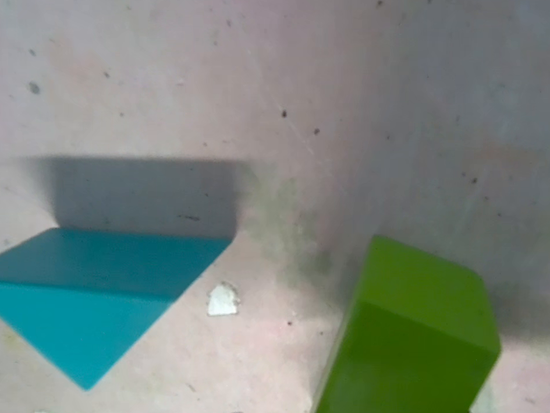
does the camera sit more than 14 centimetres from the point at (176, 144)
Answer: No.
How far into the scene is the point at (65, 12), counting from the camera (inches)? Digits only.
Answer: 4.2
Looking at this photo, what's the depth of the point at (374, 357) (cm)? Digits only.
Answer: 7.9
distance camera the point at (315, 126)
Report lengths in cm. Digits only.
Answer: 9.7
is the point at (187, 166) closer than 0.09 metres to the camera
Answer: No.
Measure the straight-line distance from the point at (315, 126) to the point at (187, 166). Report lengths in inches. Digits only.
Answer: 1.5
